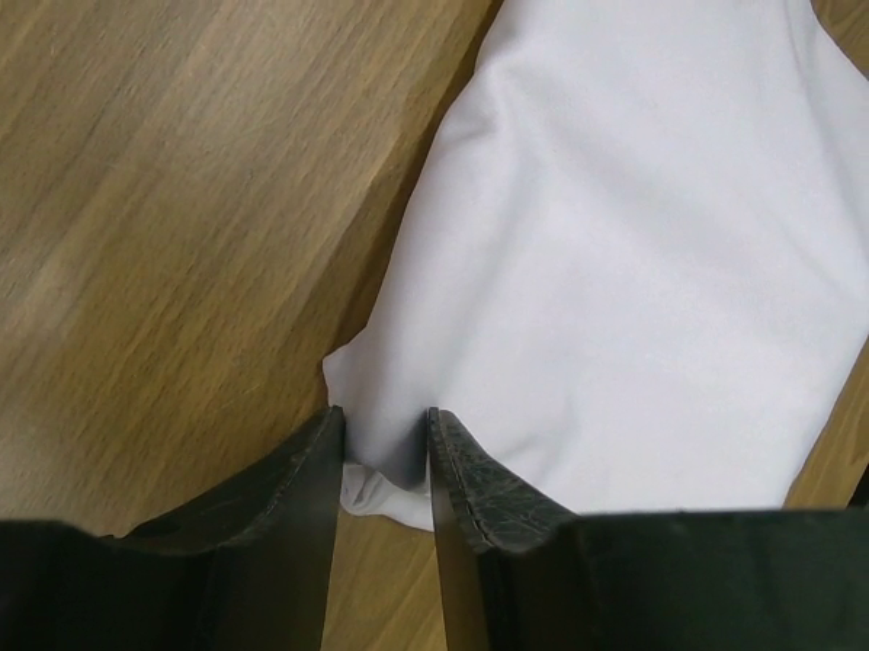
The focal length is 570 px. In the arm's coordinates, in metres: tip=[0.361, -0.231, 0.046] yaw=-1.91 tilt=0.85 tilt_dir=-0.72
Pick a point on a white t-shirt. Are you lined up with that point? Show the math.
White t-shirt: at (637, 262)
Where the gripper would land if lowered straight down: (383, 417)
Gap right in the picture ≈ 0.094 m
Gap up in the picture ≈ 0.043 m
Picture right, in the arm's axes = (cos(yaw), sin(yaw)) = (cos(-1.91), sin(-1.91)) = (-0.333, -0.943)
Picture up, in the arm's axes = (-sin(yaw), cos(yaw)) = (0.943, -0.333)
Move = gap right × picture right + gap up × picture up = 0.094 × (-0.333, -0.943) + 0.043 × (0.943, -0.333) = (0.009, -0.103) m
Target = tip + move = (0.361, -0.231) + (0.009, -0.103) = (0.370, -0.334) m
Length of the move = √(0.009² + (-0.103)²) = 0.103 m
Lined up (within 0.02 m)? 0.103 ≥ 0.02, so no
